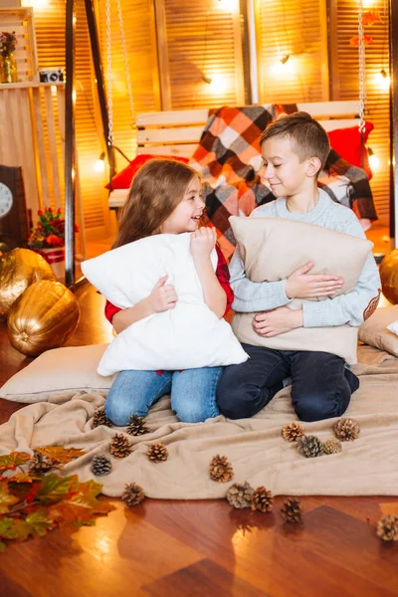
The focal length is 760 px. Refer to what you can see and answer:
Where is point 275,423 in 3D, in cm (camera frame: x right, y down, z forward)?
(18, 30, 183)

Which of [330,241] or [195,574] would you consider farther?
[330,241]

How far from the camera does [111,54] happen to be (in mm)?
5102

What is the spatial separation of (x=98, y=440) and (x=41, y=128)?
2.78 metres

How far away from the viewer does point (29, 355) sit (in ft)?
8.91

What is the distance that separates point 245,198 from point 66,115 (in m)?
1.04

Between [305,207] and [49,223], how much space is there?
7.84 ft

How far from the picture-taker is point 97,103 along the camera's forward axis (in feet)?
16.9

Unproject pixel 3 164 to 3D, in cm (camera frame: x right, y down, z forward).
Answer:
(-107, -74, 418)

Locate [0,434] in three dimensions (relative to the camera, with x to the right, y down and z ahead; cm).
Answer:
(-49, 34, 188)

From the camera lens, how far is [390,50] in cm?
349

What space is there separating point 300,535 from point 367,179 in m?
2.69

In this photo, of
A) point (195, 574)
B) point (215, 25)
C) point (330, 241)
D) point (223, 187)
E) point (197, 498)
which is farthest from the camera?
point (215, 25)

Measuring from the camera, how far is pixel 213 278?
1.91 m

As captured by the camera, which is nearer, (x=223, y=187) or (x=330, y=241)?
(x=330, y=241)

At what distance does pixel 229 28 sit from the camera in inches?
194

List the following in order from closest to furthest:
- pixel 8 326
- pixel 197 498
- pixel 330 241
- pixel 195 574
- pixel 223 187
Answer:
pixel 195 574
pixel 197 498
pixel 330 241
pixel 8 326
pixel 223 187

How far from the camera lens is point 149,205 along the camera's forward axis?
1.99 metres

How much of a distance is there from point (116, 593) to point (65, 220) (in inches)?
114

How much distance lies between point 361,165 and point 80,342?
1.85 m

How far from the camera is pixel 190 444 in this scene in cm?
171

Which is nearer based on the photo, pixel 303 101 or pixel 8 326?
pixel 8 326

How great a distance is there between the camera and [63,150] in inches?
165
